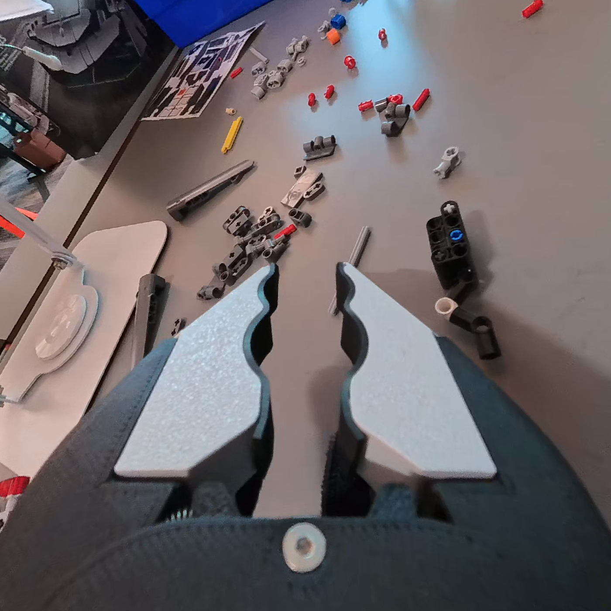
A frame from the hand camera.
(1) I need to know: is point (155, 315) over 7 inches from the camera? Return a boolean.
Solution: true
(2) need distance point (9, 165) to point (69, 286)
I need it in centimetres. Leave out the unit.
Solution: 549.6
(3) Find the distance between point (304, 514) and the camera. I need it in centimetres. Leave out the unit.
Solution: 15.1
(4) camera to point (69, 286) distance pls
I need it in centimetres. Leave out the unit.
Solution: 35.1
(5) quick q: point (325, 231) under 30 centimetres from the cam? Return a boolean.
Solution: true
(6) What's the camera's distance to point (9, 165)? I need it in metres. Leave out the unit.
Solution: 4.323
